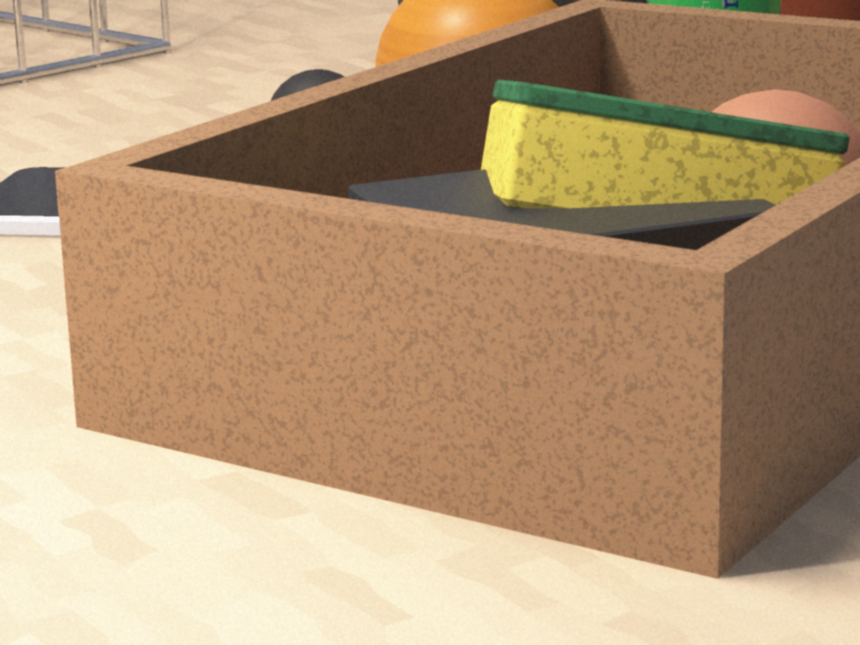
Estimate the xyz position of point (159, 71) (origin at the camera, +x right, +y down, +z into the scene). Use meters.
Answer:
(-0.138, -0.128, 1.076)

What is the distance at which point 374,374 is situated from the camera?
0.54m

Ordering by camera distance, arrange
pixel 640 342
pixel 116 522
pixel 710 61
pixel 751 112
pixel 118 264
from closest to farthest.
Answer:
pixel 640 342 → pixel 116 522 → pixel 118 264 → pixel 751 112 → pixel 710 61

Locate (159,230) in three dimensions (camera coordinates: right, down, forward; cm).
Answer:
(-7.2, -2.4, 56.1)

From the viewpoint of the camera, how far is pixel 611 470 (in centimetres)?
50.4

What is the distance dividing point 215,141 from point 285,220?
8.4 cm

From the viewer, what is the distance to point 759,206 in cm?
58.0

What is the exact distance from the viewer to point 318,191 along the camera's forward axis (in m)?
0.66

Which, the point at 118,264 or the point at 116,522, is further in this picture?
the point at 118,264

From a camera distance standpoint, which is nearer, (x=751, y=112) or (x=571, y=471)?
(x=571, y=471)

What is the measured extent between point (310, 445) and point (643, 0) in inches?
19.23

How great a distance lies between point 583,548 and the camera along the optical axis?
1.685 ft

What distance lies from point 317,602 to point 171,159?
0.529 feet

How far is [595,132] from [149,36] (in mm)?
629

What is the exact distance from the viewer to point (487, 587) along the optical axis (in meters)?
0.49

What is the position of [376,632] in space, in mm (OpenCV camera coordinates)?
(-12, 70, 474)

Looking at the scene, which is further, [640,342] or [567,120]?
[567,120]

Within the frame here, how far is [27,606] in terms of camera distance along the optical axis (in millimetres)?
491

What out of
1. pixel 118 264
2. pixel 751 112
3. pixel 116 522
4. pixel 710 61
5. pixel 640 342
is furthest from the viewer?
pixel 710 61

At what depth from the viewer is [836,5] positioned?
90.0cm

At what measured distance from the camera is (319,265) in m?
0.54

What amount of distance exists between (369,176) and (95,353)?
132 mm

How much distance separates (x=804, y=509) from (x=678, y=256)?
87 millimetres
